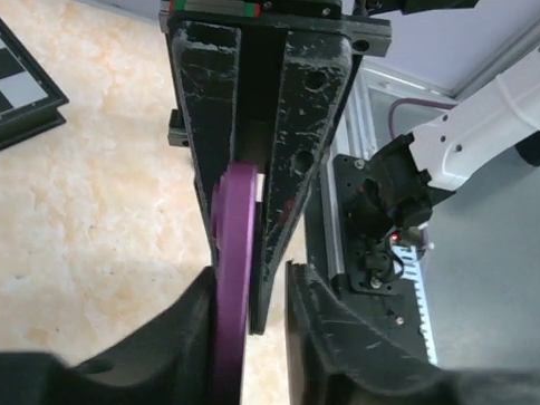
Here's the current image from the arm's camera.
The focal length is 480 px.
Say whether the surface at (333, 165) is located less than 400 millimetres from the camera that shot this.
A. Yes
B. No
B
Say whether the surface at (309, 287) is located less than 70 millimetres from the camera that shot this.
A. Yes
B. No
B
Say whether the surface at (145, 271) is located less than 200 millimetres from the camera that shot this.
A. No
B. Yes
A
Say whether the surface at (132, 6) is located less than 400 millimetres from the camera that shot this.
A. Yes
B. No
B
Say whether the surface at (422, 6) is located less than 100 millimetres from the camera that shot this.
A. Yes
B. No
B
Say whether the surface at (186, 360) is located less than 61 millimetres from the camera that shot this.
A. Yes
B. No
B
